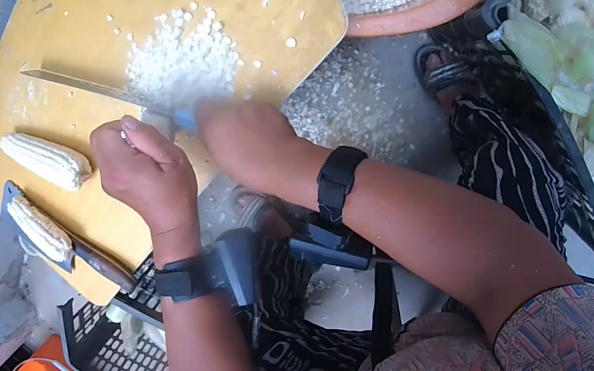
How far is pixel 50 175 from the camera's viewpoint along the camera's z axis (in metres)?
0.37

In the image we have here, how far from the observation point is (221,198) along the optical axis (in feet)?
2.45

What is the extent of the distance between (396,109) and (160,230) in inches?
19.65

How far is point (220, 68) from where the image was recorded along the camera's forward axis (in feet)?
1.16

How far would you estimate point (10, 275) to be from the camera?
2.820ft

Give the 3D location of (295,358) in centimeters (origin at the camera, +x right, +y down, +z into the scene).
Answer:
(0.4, 19.3, 36.5)

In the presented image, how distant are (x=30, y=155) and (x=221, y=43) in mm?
293

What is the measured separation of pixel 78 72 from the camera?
1.225ft

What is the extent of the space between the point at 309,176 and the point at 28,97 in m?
0.42

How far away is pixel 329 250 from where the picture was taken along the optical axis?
279 millimetres

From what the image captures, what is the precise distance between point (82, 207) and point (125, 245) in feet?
0.29

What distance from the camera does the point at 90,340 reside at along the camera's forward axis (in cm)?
69.8

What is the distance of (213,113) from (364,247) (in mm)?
176

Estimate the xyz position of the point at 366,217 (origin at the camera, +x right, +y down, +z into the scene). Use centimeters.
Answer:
(5.0, 2.2, 24.9)

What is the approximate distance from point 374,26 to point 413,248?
31.4 cm

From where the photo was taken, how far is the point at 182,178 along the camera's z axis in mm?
283

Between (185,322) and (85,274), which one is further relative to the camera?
(85,274)

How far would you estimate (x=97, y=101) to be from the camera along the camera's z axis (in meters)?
0.39

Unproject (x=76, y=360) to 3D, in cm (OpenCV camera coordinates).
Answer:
(-51.9, 41.4, 64.9)
